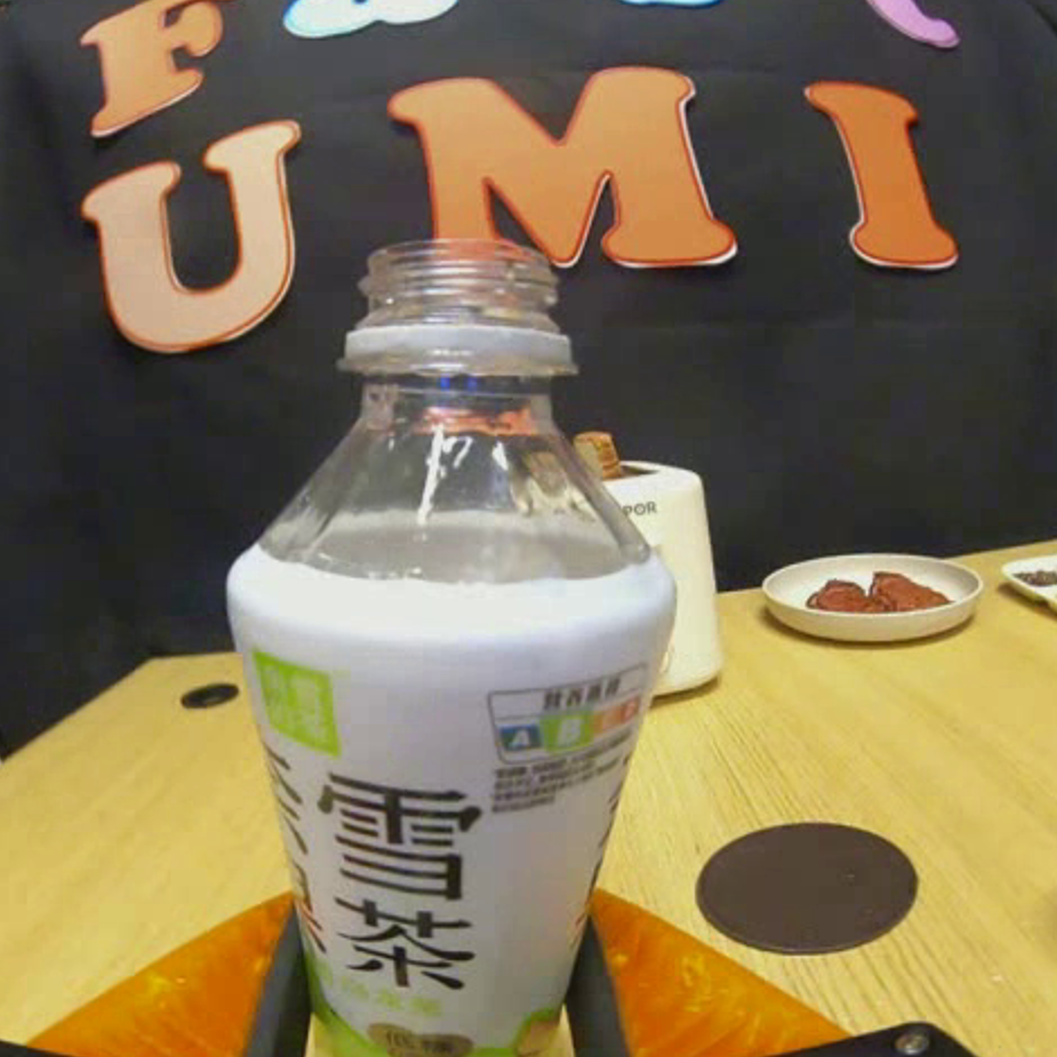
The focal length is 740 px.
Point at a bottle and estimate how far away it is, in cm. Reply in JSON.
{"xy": [450, 743], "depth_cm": 7.9}
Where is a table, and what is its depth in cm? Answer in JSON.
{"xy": [64, 875], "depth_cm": 30.7}
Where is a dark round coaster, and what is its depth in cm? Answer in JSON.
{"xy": [806, 887], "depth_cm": 23.7}
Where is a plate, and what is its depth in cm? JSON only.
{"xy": [871, 597], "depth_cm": 51.1}
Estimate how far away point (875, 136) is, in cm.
58.2
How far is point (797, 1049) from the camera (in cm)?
7.7
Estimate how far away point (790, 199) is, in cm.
61.7
